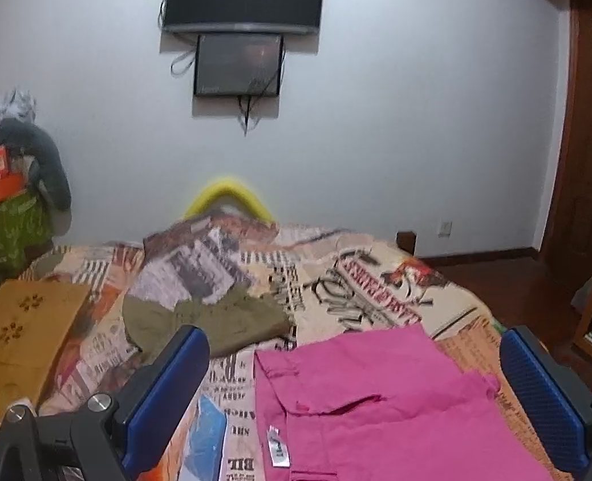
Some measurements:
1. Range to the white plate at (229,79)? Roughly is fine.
I can't tell, because I don't see any white plate.
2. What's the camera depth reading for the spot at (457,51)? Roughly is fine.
1.6 m
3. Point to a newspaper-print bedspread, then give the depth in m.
(352,272), 0.8 m
